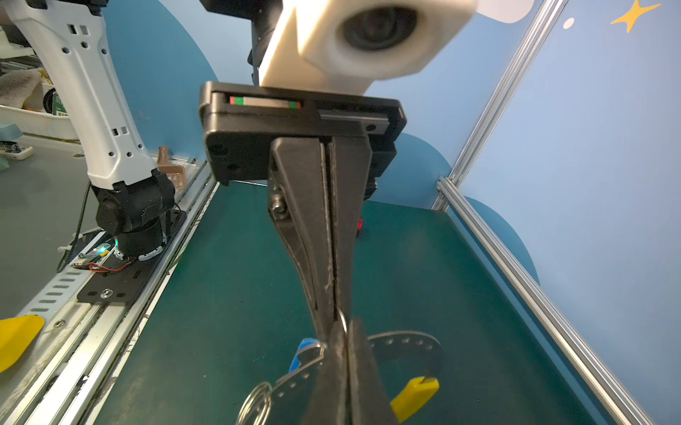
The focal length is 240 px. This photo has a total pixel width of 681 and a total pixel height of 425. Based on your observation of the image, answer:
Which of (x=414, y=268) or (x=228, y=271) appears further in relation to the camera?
(x=414, y=268)

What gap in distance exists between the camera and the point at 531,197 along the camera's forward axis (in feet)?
1.896

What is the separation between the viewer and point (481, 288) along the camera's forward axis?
22.90 inches

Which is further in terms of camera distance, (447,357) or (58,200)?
(58,200)

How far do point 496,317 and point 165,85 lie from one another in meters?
0.941

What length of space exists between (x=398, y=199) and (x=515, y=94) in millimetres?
426

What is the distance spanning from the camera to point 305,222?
0.103 metres

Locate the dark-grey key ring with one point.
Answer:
[405,343]

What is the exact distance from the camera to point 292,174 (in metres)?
0.105

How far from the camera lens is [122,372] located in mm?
299

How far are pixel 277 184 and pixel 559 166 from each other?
0.661m

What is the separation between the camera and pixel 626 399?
361 mm

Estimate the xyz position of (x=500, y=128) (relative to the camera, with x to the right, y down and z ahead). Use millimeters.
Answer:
(456, -190, 682)

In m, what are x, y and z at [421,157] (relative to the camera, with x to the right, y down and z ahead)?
(0.260, -0.127, 0.768)

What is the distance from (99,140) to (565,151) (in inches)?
32.47

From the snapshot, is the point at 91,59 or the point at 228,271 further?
the point at 228,271

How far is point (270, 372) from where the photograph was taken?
0.338 m

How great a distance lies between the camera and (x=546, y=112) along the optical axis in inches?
22.23
